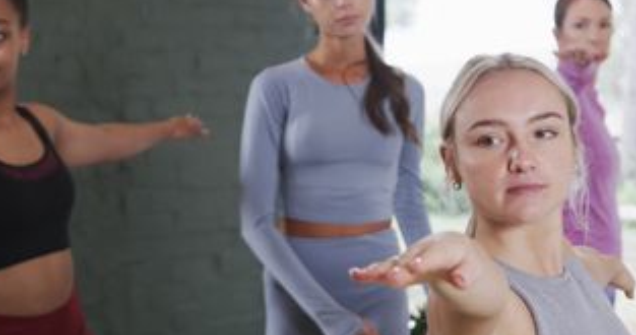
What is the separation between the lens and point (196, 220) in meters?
5.89

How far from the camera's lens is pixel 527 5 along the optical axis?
6.11 m

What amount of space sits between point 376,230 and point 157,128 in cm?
65

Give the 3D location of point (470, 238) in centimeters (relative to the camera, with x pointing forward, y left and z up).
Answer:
(183, -18, -8)

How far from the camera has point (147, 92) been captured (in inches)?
223

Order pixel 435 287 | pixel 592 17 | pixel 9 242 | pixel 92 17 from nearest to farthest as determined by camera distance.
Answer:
pixel 435 287 → pixel 9 242 → pixel 592 17 → pixel 92 17

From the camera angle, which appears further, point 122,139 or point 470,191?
point 122,139

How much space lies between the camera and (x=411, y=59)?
6.46m

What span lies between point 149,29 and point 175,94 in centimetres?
26

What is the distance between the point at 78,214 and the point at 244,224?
222cm

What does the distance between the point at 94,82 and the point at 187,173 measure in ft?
1.87

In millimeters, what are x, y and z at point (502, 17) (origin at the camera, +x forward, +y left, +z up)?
(6175, -730, 594)

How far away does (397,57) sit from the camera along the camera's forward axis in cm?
650

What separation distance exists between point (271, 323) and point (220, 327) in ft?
8.69

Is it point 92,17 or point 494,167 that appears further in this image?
point 92,17

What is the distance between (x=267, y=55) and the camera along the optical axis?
6.12 metres

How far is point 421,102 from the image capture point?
11.5 feet

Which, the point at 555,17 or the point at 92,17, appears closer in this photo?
the point at 555,17

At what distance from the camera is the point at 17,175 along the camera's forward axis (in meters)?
3.18

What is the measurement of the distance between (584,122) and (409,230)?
889 mm

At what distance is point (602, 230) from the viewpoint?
428 cm

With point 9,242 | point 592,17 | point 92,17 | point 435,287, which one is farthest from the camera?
point 92,17

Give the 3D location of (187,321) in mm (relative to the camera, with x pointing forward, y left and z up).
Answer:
(5873, 487, -579)
